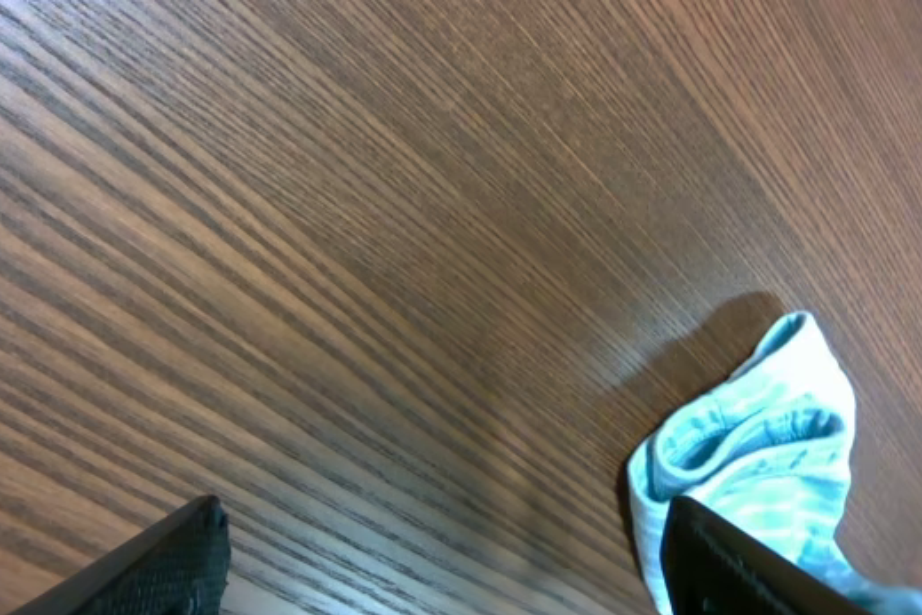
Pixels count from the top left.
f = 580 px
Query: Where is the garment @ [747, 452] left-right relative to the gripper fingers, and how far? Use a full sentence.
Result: The arm's lateral step to align the jaws with the garment @ [747, 452] is 0.121 metres to the right.
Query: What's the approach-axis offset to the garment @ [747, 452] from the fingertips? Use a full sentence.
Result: Along the gripper's pointing direction, the garment @ [747, 452] lies ahead of the fingertips by 0.115 metres.
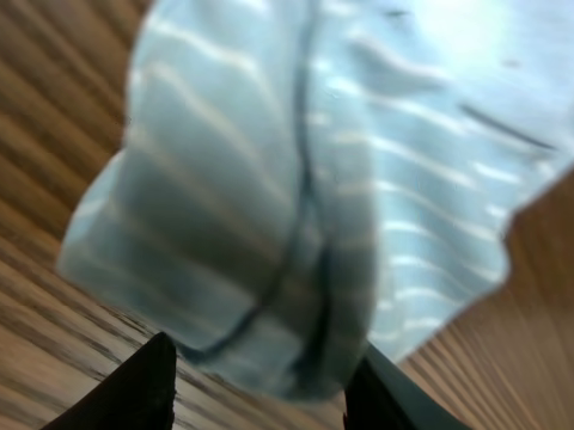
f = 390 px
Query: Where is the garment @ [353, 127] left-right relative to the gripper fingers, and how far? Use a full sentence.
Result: The arm's lateral step to align the jaws with the garment @ [353, 127] is 0.019 metres to the right.
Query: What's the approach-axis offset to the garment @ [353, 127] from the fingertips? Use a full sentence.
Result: Along the gripper's pointing direction, the garment @ [353, 127] lies ahead of the fingertips by 0.008 metres.
